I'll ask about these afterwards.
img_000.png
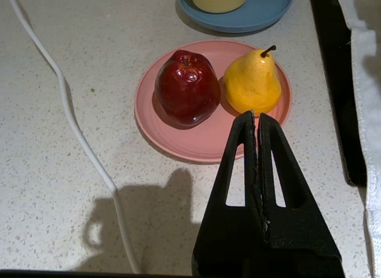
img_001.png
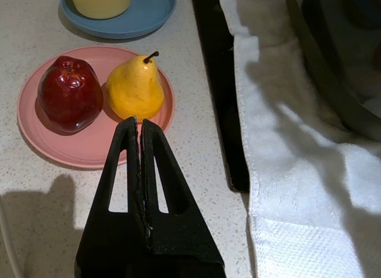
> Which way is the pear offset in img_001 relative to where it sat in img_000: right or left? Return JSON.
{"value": "left"}
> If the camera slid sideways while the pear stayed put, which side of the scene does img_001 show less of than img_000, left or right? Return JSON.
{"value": "left"}
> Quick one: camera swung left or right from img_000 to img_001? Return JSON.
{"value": "right"}
